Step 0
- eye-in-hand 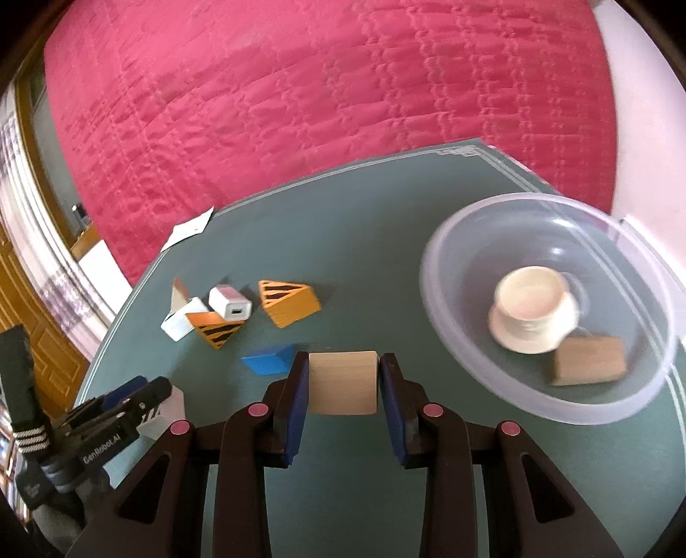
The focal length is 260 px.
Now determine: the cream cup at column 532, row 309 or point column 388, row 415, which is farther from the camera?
the cream cup at column 532, row 309

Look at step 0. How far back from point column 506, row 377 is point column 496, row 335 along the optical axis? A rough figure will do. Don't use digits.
forty-eight millimetres

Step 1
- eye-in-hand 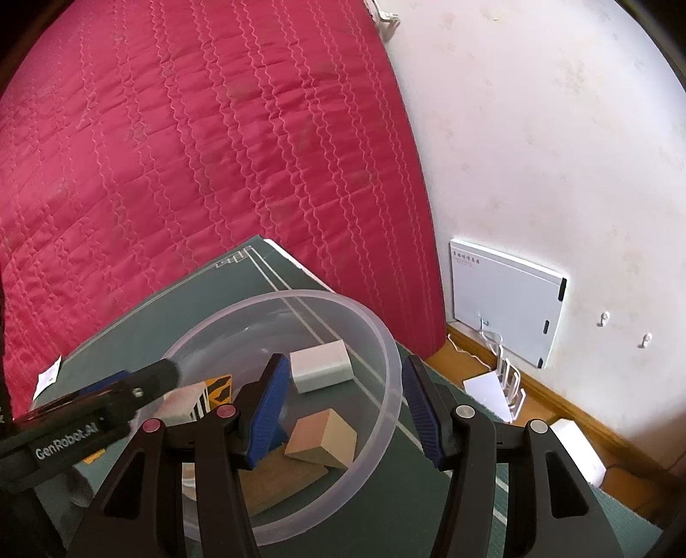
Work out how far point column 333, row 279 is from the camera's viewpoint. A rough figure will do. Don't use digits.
six hundred seventy-six millimetres

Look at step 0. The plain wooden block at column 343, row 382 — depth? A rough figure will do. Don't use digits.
one hundred eleven millimetres

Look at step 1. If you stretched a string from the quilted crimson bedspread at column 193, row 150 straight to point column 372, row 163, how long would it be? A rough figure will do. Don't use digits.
four hundred thirty-eight millimetres

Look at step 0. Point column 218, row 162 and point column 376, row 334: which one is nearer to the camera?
point column 376, row 334

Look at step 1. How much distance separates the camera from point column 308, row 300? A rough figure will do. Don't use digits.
two hundred forty-three millimetres

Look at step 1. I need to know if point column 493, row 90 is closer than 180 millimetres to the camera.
nope

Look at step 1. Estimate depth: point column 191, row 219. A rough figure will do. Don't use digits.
four hundred eighty-four millimetres

